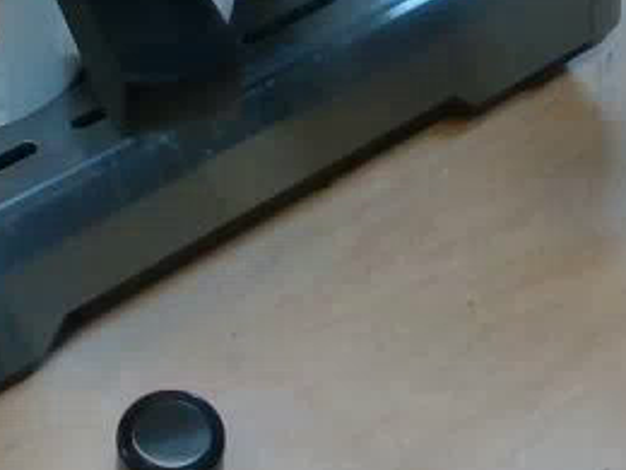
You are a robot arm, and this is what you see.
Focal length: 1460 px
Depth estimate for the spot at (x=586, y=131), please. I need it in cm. Approx. 50.1 centimetres.
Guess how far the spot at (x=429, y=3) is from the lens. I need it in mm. Approx. 449 millimetres.
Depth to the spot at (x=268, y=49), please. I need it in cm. Approx. 42.9 centimetres.
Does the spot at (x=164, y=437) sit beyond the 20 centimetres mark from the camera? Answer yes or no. Yes.
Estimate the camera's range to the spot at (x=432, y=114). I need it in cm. Approx. 49.7 centimetres.
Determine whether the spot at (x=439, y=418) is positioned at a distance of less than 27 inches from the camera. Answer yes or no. Yes.
